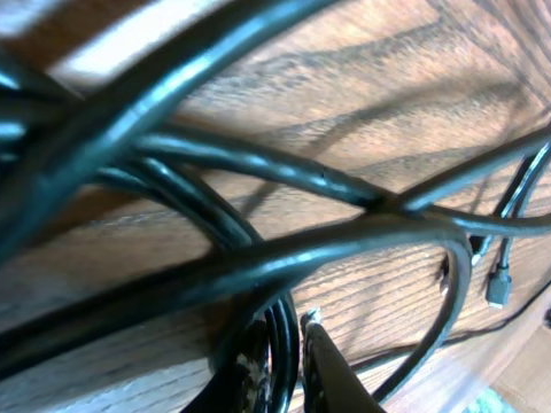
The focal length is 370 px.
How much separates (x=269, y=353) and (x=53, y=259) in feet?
0.180

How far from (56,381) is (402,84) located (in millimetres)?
88

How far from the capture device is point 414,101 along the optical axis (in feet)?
0.279

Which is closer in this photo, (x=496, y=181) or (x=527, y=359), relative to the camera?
(x=496, y=181)

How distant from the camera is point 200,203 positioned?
0.064 metres

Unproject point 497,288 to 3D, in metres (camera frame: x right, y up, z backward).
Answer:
(0.146, -0.054, -0.238)

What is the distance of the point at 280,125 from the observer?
6.7 centimetres

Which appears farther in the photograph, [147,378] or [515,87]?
[515,87]

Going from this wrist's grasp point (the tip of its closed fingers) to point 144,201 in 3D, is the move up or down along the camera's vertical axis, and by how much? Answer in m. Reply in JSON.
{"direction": "up", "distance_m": 0.035}

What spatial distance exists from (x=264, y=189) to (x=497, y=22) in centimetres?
7.0

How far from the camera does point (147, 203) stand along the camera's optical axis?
6.1 centimetres

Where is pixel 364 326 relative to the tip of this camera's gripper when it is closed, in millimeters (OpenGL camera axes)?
(33, -14, -53)

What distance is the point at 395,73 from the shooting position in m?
0.077

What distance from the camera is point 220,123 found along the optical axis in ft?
0.198

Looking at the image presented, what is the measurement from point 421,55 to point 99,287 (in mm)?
78

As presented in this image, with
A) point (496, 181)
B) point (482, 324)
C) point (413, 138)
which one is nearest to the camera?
point (413, 138)

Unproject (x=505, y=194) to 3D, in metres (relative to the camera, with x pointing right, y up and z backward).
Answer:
(0.108, 0.006, -0.170)

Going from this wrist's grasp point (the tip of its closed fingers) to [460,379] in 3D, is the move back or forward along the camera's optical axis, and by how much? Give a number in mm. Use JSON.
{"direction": "forward", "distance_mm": 319}

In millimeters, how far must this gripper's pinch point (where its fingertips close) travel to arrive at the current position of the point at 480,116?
83

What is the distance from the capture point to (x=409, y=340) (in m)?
0.196

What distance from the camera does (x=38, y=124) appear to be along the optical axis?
0.153ft

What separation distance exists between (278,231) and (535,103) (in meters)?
0.109

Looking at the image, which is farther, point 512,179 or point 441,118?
point 512,179

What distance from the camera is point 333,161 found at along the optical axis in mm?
81

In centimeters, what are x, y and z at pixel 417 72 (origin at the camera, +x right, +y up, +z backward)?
(3.1, 2.9, -8.0)

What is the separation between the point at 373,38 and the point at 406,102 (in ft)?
0.068

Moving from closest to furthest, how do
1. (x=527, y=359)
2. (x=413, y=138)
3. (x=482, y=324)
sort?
(x=413, y=138), (x=482, y=324), (x=527, y=359)
